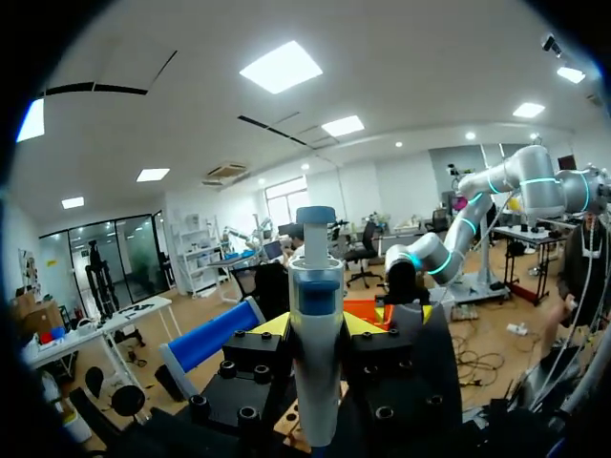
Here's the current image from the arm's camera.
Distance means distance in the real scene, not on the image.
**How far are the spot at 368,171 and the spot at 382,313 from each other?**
About 529 centimeters.

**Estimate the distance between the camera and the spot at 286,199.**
That's 610 centimeters.

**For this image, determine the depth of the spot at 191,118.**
175 centimeters, roughly.

